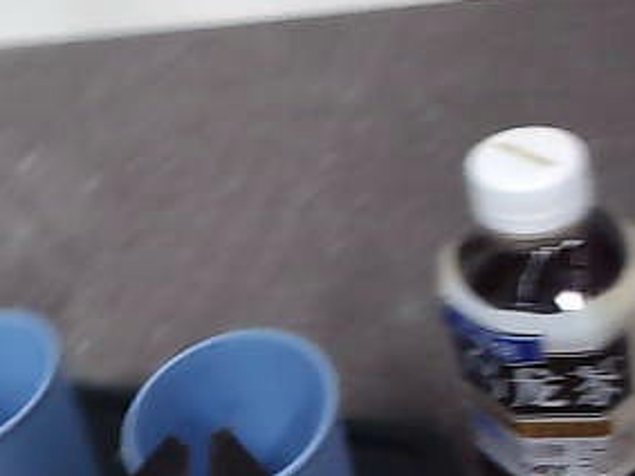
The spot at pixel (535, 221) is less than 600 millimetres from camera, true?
Yes.
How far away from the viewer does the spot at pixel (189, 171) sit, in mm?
About 692 millimetres.
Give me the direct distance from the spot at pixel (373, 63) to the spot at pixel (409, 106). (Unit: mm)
About 66 millimetres.
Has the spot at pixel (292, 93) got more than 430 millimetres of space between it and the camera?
Yes.
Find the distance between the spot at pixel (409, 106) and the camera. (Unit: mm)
About 689 millimetres.
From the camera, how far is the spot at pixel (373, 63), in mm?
About 739 millimetres.
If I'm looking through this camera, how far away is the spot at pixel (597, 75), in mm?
About 666 millimetres.
